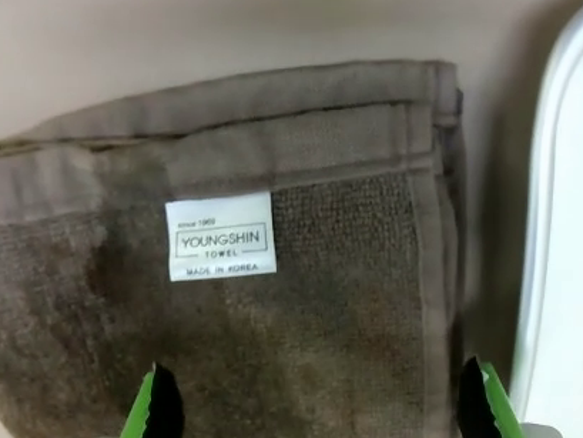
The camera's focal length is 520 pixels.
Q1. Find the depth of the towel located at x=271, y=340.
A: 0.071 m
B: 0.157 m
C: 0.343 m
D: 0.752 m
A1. B

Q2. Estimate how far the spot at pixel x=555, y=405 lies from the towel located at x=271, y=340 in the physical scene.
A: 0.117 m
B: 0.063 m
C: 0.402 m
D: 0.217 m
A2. A

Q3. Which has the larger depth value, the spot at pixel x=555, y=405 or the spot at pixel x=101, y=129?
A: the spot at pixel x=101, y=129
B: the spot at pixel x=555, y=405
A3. B

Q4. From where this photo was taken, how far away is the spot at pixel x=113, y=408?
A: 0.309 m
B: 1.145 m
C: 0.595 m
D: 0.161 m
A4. D

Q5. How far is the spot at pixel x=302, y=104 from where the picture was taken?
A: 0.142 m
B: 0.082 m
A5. A

